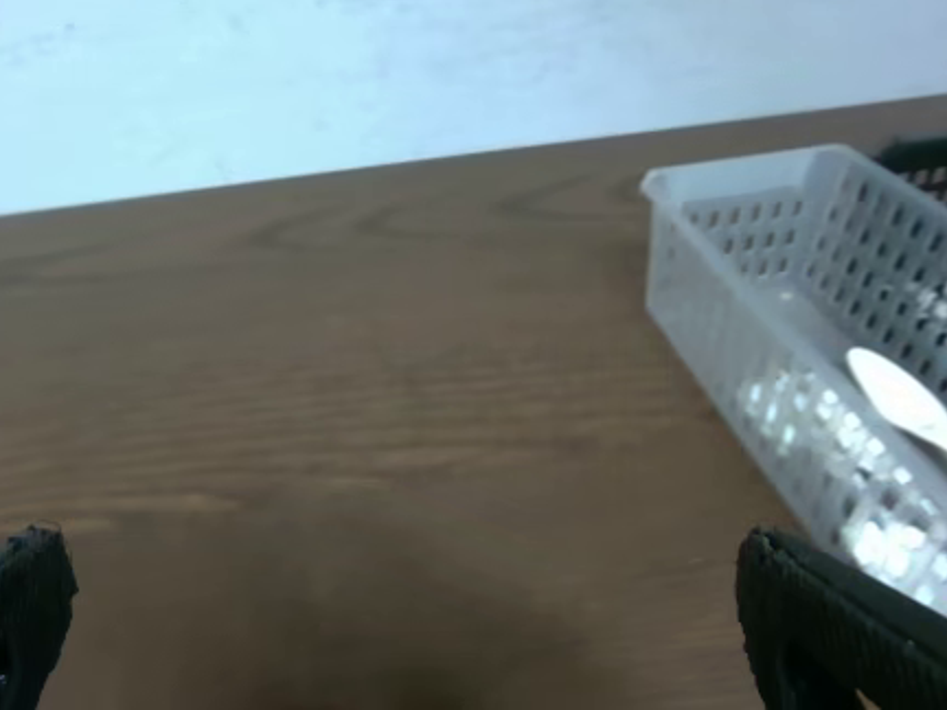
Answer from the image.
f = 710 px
Input: how far the white basket near column 812, row 261 from gripper fingers
I need it in inches. Reply in plain English.
Output: 17.1 inches.
